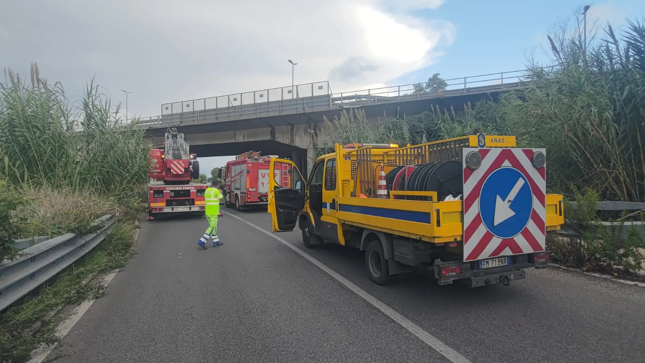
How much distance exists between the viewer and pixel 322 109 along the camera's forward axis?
2772 centimetres

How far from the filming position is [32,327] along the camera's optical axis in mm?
4340

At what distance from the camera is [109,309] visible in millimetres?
5184

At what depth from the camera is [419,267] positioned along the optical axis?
6.70 meters

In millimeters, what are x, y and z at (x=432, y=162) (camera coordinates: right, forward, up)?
(1571, 5816, 268)

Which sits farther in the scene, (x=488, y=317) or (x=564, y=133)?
(x=564, y=133)

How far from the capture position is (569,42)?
31.9 feet

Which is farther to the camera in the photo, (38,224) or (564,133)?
(564,133)

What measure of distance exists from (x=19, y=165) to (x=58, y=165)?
72cm

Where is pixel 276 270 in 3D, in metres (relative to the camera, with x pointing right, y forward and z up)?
(-0.81, 7.18, -1.56)

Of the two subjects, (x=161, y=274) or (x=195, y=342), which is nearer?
(x=195, y=342)

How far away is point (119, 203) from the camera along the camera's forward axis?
11.4 m

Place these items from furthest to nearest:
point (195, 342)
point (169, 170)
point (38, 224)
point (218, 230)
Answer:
point (169, 170) > point (218, 230) > point (38, 224) > point (195, 342)

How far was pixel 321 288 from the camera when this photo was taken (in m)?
5.88

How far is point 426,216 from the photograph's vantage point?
4598mm

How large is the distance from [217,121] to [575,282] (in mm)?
30225

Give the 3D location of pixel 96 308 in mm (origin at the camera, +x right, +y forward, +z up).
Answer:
(-2907, 5223, -1628)

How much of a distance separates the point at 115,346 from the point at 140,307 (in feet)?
4.12

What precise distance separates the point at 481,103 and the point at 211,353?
2151 cm

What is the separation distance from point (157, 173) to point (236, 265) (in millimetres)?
10786

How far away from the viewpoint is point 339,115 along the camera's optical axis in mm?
27219

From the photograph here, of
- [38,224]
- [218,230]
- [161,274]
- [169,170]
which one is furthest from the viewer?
[169,170]

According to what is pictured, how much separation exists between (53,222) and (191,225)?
796 cm
